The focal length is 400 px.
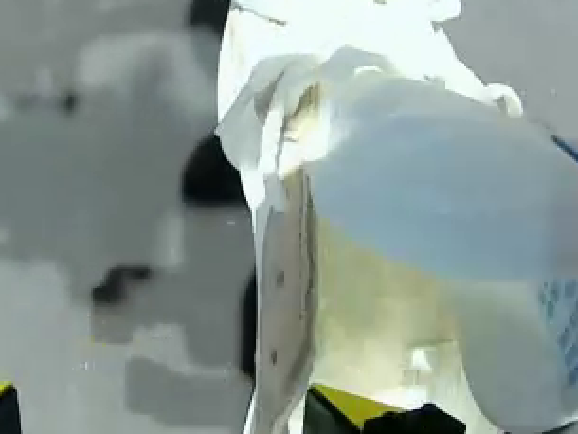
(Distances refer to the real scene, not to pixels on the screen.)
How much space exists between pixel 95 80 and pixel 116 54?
1.8cm

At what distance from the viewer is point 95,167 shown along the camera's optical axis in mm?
182

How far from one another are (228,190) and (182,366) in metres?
0.088

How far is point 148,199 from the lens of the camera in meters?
0.183

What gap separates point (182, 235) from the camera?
0.600ft

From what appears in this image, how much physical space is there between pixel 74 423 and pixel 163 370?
65 millimetres

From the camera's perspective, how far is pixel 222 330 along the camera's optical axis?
0.182m

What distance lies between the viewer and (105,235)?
7.11 inches

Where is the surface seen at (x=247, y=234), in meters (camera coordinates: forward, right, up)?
(0.184, -0.019, -0.008)

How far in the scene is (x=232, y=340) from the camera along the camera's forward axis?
0.596 ft

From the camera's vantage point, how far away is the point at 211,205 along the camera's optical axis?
184 millimetres

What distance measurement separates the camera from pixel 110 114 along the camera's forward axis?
0.604 feet

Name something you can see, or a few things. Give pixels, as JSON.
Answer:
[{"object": "shoe", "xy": [326, 364]}]

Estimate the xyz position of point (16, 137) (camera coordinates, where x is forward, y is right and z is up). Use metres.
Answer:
(0.181, -0.146, 0.048)
